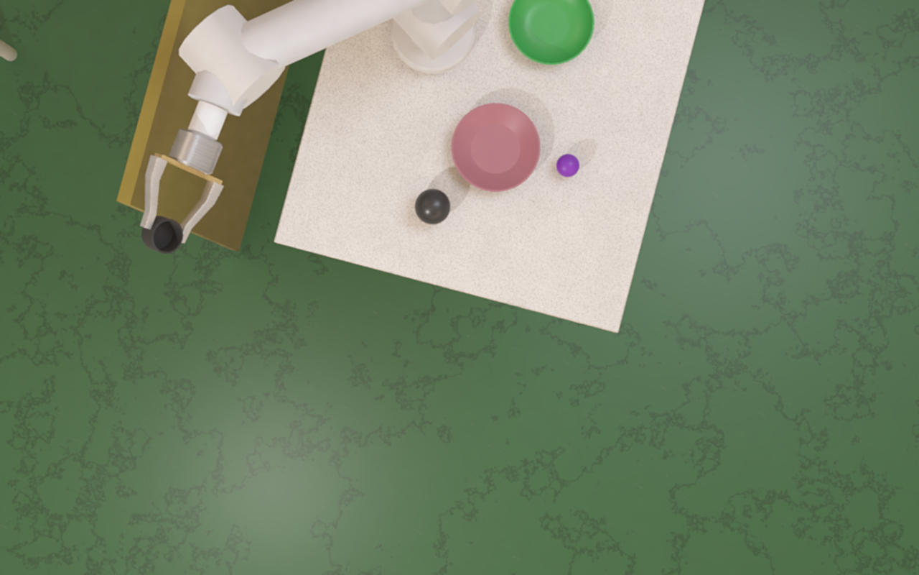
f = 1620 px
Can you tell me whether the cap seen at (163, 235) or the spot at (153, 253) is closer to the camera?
The cap seen at (163, 235)

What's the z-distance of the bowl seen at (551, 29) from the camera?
Approx. 259 centimeters

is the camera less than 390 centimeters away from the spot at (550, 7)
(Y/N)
Y

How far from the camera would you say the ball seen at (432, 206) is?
Approx. 252 centimeters

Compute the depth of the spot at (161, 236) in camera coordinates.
Approx. 229 centimeters

